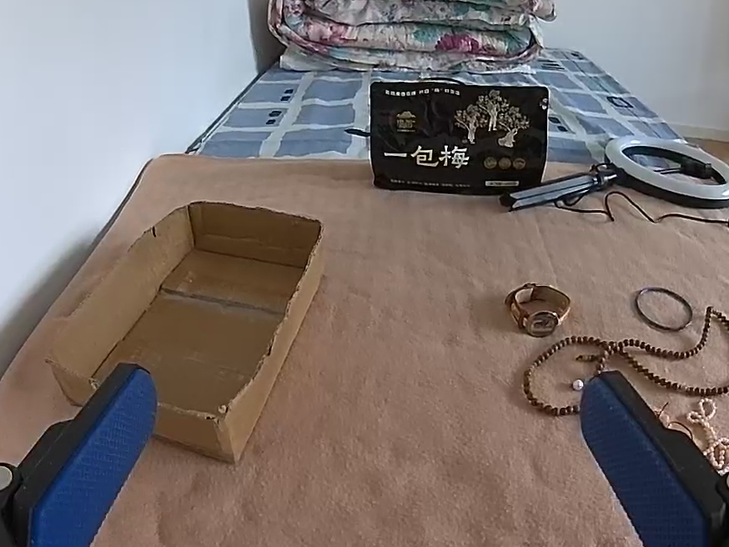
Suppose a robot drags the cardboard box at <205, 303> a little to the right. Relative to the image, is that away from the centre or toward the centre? Toward the centre
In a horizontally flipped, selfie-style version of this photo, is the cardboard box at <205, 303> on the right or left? Right
